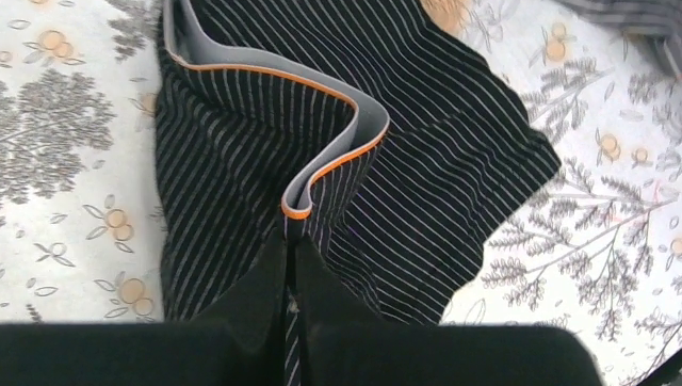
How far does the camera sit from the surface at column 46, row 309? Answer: Roughly 21.1 cm.
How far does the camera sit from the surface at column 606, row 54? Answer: Roughly 26.9 cm.
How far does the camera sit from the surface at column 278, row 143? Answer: Roughly 21.9 cm.
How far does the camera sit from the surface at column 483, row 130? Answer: Roughly 24.1 cm.
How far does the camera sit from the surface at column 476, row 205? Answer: Roughly 24.4 cm.
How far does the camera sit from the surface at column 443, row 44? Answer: Roughly 24.0 cm.
